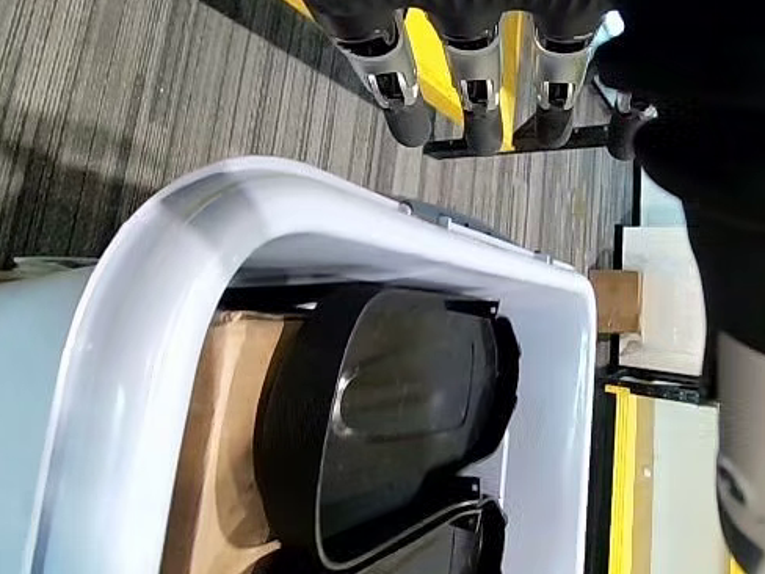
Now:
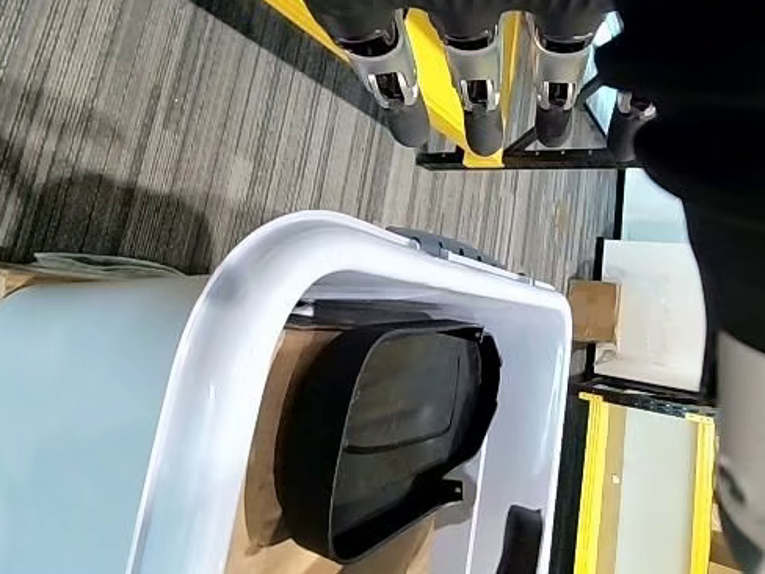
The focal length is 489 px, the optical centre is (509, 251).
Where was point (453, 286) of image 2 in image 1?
[457, 260]
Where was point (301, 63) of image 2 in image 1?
[295, 48]
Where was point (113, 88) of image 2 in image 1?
[93, 78]
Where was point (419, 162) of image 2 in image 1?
[426, 151]
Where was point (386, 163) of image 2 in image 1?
[391, 154]
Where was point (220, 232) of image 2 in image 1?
hidden
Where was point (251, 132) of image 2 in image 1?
[245, 123]
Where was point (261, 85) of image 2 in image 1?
[253, 73]
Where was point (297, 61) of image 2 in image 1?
[290, 47]
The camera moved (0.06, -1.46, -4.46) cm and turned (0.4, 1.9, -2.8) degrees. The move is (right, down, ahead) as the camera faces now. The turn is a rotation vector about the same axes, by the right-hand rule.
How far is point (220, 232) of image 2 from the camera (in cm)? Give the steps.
Same point in image 1: hidden, so can't triangulate
Depth by eye ≈ 58.9 cm
